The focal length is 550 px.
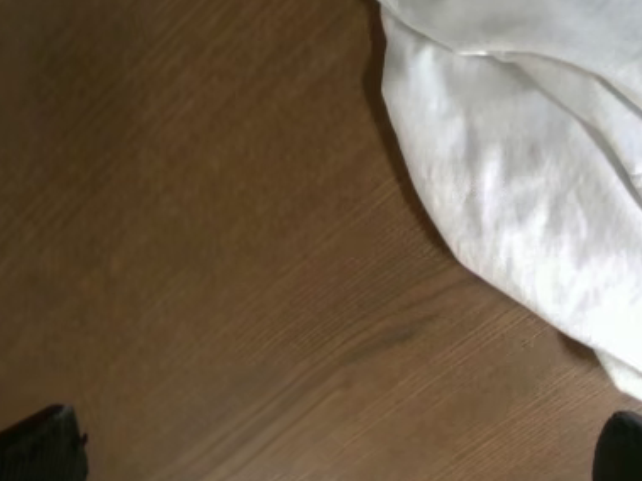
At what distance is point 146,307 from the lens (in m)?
0.313

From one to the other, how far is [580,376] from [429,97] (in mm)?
168

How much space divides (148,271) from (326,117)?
0.427 ft

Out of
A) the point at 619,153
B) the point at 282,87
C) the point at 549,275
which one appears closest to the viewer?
the point at 619,153

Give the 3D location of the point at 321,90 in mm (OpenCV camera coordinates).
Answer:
(0, -76, 277)

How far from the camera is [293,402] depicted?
0.312 m

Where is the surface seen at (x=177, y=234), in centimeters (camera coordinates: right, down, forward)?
(-7.8, -0.3, 30.2)

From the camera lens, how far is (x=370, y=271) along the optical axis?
291 mm

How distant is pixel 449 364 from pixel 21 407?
25.6 centimetres

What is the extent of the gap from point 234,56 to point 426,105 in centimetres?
10.1

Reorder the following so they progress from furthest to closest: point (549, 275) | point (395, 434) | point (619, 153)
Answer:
point (395, 434) > point (549, 275) > point (619, 153)

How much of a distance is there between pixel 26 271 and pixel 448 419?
0.252m

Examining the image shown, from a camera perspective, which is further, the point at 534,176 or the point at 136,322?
the point at 136,322

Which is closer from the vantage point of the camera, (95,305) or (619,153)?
(619,153)

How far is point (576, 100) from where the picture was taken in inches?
8.75

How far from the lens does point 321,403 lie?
0.310 meters

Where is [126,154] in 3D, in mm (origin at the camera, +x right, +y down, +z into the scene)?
(-104, -46, 297)

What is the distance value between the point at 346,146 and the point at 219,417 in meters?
0.171

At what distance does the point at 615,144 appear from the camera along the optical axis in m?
0.221

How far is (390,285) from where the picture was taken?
291mm

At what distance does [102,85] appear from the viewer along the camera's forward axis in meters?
0.292

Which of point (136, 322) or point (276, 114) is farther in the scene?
point (136, 322)

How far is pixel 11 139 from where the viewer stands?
12.00 inches
